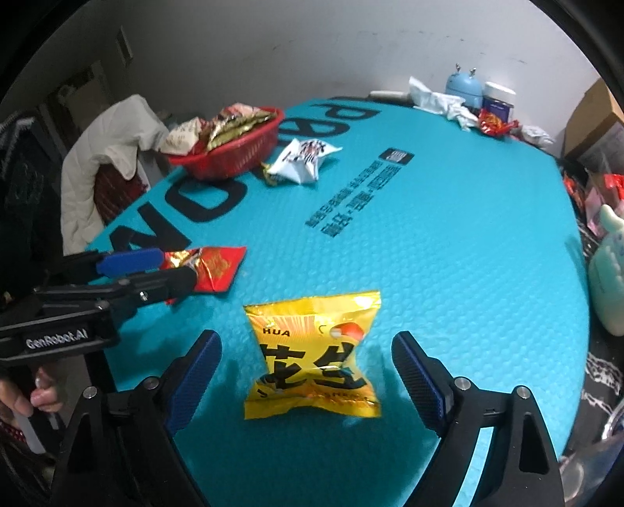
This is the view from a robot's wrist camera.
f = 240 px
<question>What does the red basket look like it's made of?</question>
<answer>It looks like it's made of plastic.</answer>
<question>If you stretched a string from the spot at pixel [303, 88] straight to the yellow snack bag at [314, 357], how long would it be?</question>
<answer>About 0.781 m</answer>
<question>Tell me which of the spot at pixel [208, 392] and the spot at pixel [254, 160] is more distant from the lens.</question>
<answer>The spot at pixel [254, 160]</answer>
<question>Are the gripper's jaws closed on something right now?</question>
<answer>No, the jaws are open and not gripping anything.</answer>
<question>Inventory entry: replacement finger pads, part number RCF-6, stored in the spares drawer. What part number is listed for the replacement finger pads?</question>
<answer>Part number RCF-6</answer>
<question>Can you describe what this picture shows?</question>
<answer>A black gripper with blue pads reaches over a turquoise surface with a yellow snack packet between its jaws, while other wrappers, a red basket and assorted clutter sit around it.</answer>
